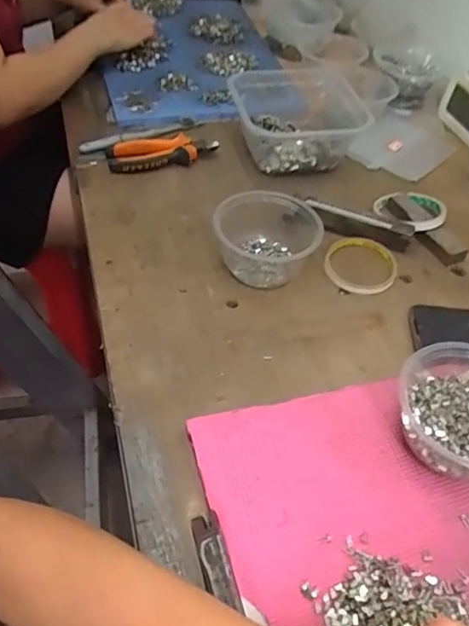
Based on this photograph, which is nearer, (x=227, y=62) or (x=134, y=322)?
(x=134, y=322)

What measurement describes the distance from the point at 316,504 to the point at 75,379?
2.180 feet

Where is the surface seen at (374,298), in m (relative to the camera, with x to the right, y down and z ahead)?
(0.153, -0.015, 0.591)

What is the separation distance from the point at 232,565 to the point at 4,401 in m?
0.812

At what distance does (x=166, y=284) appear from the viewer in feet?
1.906

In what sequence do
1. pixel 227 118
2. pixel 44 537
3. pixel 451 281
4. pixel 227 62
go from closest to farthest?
1. pixel 44 537
2. pixel 451 281
3. pixel 227 118
4. pixel 227 62

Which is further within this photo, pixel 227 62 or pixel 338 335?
pixel 227 62

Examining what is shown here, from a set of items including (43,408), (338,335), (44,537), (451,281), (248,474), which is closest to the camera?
(44,537)

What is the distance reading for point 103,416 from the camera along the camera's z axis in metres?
1.083

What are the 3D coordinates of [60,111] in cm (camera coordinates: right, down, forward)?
(-24.5, -28.5, 75.2)

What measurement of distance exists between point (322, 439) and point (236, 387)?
0.302 feet

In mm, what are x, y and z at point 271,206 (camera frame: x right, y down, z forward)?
(42, -121, 615)

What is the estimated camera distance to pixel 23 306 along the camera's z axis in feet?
2.704

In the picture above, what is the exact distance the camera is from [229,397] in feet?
1.622

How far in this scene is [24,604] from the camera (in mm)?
310

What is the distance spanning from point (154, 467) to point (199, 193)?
0.364 m

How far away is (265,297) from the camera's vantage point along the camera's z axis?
0.581 metres

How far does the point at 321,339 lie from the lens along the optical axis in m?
0.551

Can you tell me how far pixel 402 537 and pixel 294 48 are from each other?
2.720 feet

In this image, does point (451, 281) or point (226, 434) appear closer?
point (226, 434)

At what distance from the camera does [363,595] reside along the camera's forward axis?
37.6cm

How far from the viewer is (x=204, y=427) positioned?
1.500ft

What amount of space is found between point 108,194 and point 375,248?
330 mm
